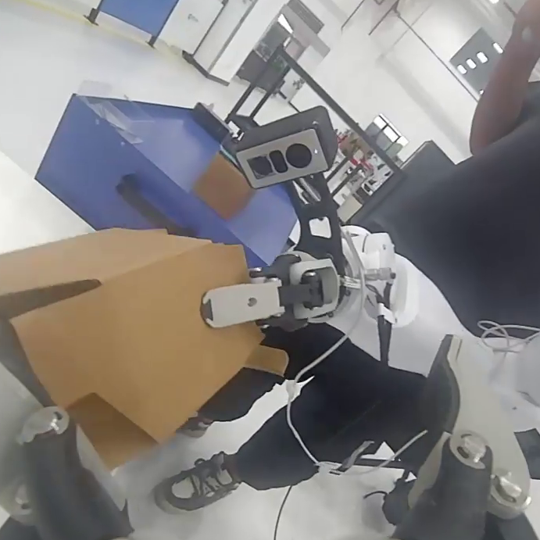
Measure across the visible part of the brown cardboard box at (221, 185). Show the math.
Actual size: about 8.9 cm
Edges: (205, 171), (244, 206)
Size in the image = sqrt((244 - 205)^2 + (206 - 171)^2) = 52 px
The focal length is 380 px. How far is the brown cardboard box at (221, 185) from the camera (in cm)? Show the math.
Depth = focal length * actual size / size in the image = 380 * 8.9 / 52 = 65.0 cm
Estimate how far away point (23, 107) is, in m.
2.03
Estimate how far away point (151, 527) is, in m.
1.05
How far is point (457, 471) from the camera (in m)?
0.08
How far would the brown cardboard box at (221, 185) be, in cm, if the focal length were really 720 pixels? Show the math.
Depth = focal length * actual size / size in the image = 720 * 8.9 / 52 = 123.2 cm
